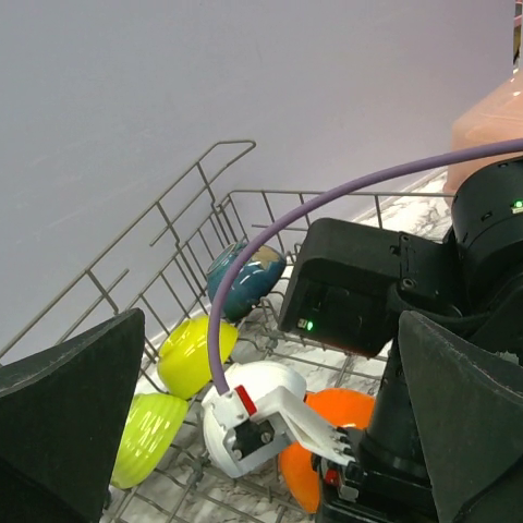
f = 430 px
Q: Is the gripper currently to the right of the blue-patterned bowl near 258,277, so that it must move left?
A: yes
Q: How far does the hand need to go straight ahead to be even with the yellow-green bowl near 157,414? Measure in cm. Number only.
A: 8.5
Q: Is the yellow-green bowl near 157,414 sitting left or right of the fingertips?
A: left
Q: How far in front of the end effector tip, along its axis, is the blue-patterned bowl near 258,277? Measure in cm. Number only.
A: 26.1
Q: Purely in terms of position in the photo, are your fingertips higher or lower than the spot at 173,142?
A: lower
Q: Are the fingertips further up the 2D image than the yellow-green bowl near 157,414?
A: yes
